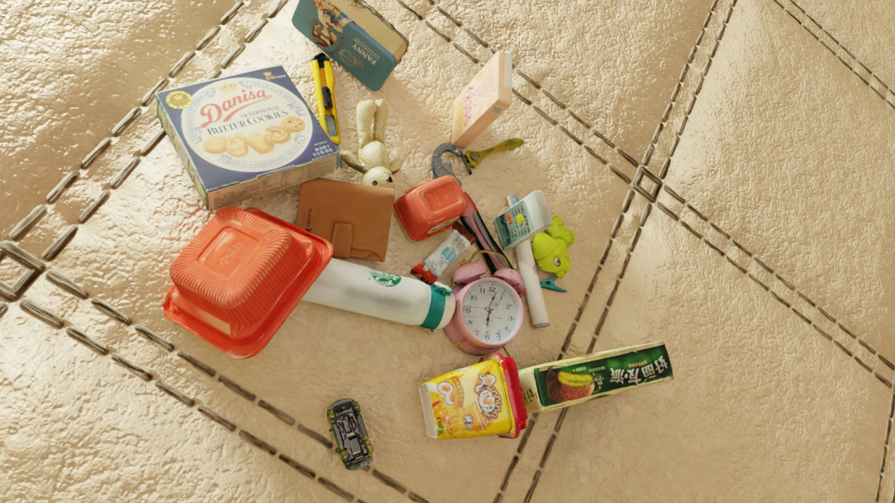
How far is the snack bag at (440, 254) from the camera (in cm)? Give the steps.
Edges: (466, 229), (420, 279)
True span ≈ 10.1 cm
Apparent span = √((466 - 420)² + (279 - 229)²) = 68 px
Focal length ≈ 640 px
Distance = focal length · true span / apparent span = 640 · 10.1 / 68 = 95.1 cm
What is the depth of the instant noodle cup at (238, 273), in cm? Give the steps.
Edges: (283, 220), (196, 335)
True span ≈ 17.7 cm
Apparent span = √((283 - 196)² + (335 - 220)²) = 144 px
Distance = focal length · true span / apparent span = 640 · 17.7 / 144 = 78.7 cm
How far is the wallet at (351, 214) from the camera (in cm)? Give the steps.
Edges: (296, 212), (390, 226)
True span ≈ 13.2 cm
Apparent span = √((390 - 296)² + (226 - 212)²) = 95 px
Distance = focal length · true span / apparent span = 640 · 13.2 / 95 = 88.9 cm
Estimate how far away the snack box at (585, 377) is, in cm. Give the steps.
Edges: (523, 392), (670, 359)
True span ≈ 22.4 cm
Apparent span = √((670 - 523)² + (392 - 359)²) = 151 px
Distance = focal length · true span / apparent span = 640 · 22.4 / 151 = 94.9 cm
